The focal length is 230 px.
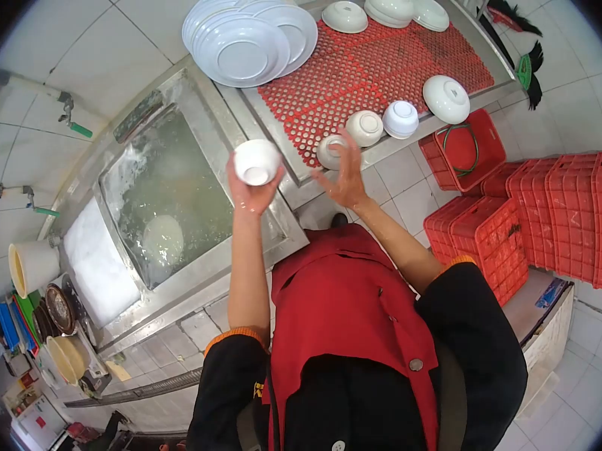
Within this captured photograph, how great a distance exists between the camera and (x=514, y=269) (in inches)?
34.26

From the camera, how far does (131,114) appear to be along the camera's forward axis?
499 mm

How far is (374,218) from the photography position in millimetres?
455

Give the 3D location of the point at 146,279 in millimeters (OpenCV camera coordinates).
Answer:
(-504, 172, 619)

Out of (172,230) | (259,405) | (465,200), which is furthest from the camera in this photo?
(465,200)

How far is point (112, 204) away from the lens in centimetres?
58.6

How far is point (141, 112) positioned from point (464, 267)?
862mm

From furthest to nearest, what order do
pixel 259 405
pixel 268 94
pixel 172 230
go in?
pixel 172 230, pixel 268 94, pixel 259 405

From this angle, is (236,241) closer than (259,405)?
No

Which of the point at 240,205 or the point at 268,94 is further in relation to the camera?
the point at 268,94

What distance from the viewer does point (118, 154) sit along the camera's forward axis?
567 mm

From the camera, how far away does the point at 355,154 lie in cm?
45.1

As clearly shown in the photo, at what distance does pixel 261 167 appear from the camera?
0.414m

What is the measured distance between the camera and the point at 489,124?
3.654 feet

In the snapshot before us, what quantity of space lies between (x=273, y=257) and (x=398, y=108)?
49.1 centimetres

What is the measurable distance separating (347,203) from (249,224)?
0.203m

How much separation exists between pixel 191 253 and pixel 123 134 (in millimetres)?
436

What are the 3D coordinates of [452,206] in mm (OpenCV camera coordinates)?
(1004, -133, 1303)

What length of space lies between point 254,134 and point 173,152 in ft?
0.842

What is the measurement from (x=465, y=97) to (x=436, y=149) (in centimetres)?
77.2

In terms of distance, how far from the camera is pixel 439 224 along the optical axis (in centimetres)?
125.7

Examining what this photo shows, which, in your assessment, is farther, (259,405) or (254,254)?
(254,254)

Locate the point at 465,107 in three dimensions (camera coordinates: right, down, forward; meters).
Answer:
(0.501, -0.371, 0.509)
